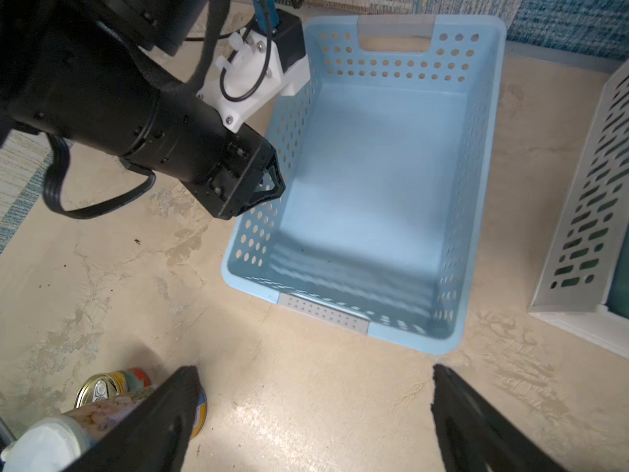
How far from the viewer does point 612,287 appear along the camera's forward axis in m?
0.178

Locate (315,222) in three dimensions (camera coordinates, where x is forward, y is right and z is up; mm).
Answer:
(335, 1, 16)

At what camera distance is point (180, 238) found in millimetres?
379

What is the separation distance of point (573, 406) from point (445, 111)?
310mm

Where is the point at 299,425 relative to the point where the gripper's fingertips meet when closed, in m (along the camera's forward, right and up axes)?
(0.188, -0.016, -0.138)

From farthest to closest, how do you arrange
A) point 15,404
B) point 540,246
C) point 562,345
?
point 15,404, point 540,246, point 562,345

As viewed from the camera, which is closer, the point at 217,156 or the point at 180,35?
the point at 180,35

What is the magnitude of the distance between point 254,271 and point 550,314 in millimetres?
286

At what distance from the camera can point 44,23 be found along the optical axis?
0.336ft

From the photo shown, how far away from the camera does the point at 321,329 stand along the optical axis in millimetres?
302

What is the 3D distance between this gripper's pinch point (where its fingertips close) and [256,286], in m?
0.163

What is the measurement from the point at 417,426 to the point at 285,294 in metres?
0.177

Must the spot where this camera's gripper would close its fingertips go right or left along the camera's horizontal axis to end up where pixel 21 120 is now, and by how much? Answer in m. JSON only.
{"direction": "left", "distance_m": 0.131}

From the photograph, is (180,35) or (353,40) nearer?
(180,35)

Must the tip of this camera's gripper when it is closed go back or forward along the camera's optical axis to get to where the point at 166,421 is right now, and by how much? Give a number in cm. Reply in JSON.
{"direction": "back", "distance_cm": 1.8}

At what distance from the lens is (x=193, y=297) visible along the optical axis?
13.77 inches

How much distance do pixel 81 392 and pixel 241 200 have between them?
0.297 metres

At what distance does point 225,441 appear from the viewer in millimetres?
296

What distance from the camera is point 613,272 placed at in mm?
180

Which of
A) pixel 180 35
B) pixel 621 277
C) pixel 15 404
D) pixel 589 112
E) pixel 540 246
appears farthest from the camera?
pixel 15 404

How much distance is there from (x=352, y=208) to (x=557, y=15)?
0.338m

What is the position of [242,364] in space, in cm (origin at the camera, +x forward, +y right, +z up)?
(31.2, -8.5, -14.1)

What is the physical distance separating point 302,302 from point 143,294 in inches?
10.43

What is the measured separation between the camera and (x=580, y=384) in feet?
0.787

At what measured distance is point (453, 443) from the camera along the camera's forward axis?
0.275 feet

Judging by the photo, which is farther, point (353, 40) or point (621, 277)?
point (353, 40)

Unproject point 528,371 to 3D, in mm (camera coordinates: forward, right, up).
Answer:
(251, 202, -118)
